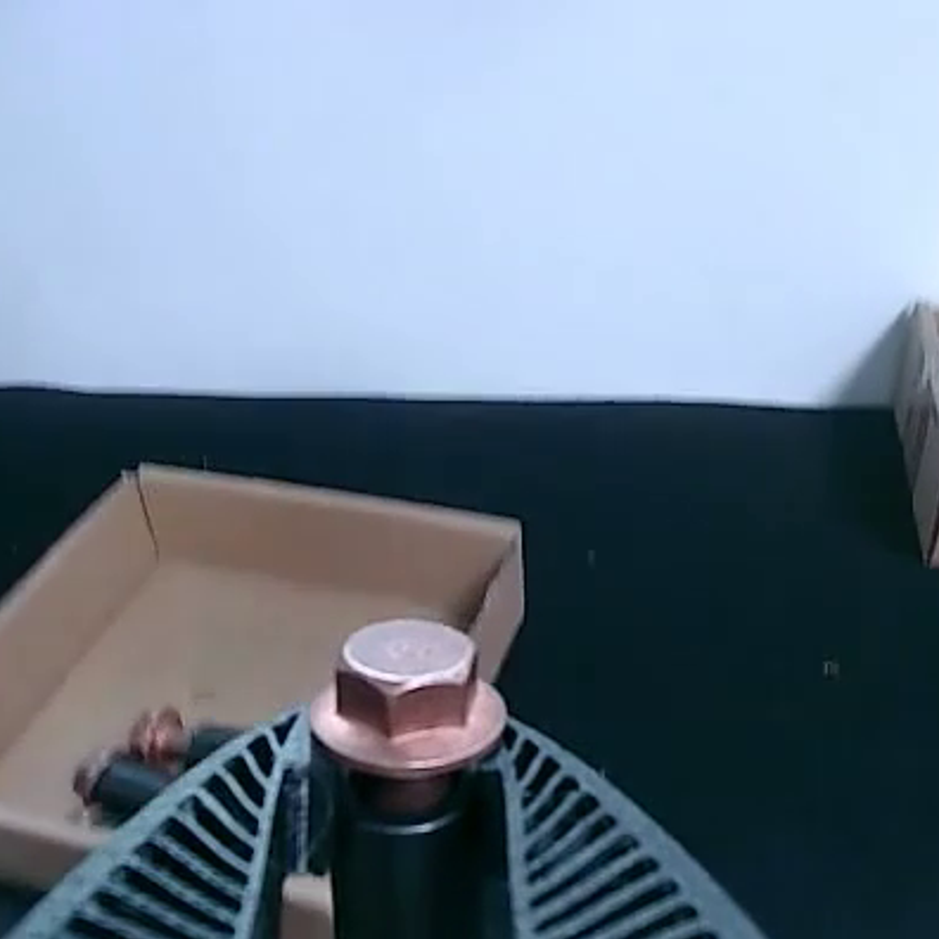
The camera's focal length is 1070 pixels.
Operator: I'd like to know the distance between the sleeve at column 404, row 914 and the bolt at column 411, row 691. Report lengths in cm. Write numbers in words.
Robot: three centimetres
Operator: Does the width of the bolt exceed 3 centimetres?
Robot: no
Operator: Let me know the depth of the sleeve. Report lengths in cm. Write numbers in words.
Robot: twelve centimetres
